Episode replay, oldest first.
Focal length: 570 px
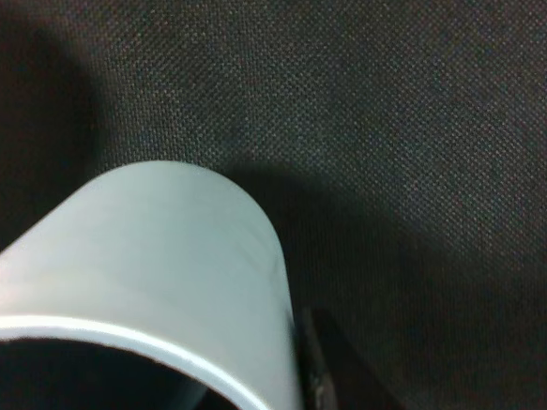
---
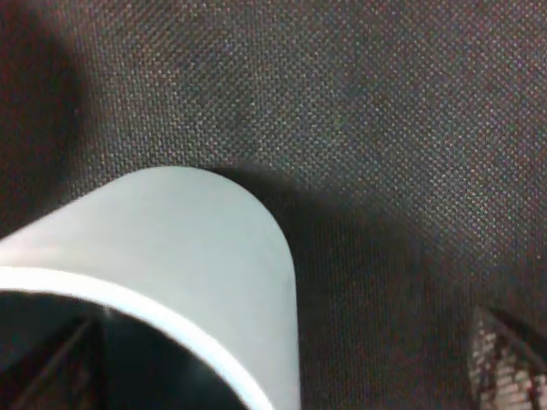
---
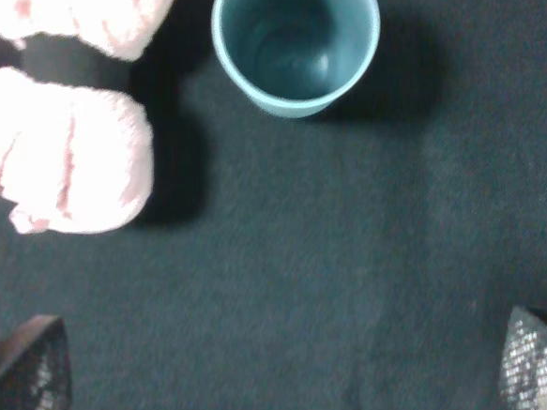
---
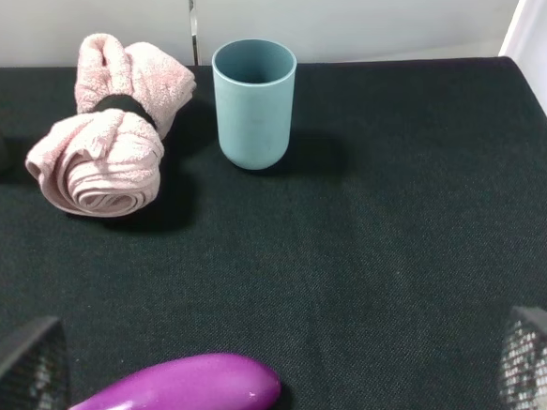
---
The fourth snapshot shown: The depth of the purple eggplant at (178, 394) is 13 in.
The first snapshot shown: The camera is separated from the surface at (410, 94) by 8 in.
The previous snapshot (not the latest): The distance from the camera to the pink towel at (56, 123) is 11 in.
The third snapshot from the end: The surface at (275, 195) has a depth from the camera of 7 in.
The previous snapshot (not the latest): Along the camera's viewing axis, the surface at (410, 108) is 14 in out.
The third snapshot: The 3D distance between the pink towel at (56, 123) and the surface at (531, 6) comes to 11 in.
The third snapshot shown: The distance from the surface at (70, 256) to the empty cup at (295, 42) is 8 in.
